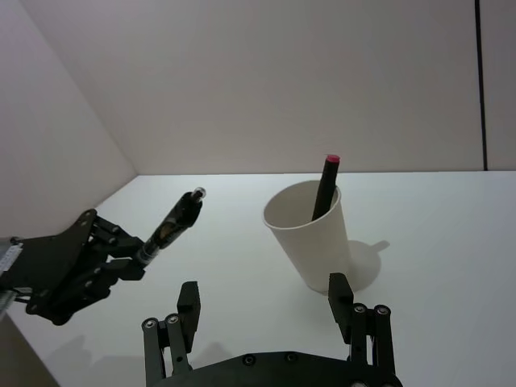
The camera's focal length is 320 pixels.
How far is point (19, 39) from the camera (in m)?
0.750
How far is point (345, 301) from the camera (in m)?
0.164
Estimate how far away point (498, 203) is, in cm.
39.7
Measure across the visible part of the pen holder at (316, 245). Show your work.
True size ≈ 12.8 cm
Opposite edges: (288, 186), (348, 274)
Apparent size = √((348 − 288)² + (274 − 186)²) = 107 px
